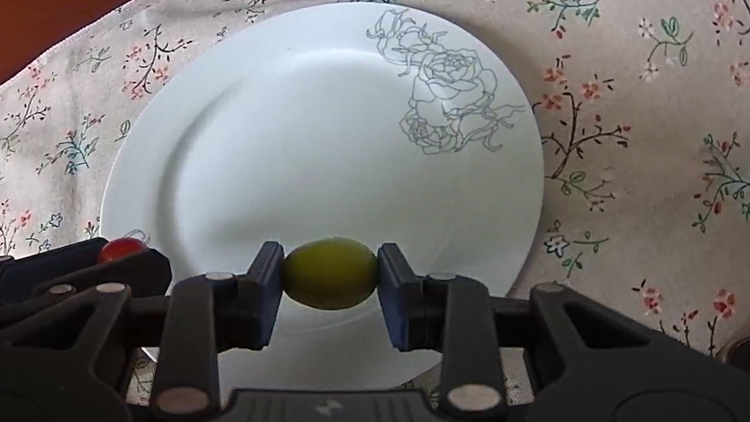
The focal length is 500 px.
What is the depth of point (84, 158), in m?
0.281
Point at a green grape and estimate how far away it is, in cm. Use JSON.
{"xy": [330, 273], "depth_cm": 13.2}
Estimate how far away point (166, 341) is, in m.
0.071
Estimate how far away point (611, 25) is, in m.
0.215
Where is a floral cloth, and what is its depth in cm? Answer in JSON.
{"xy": [667, 62], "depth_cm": 18.5}
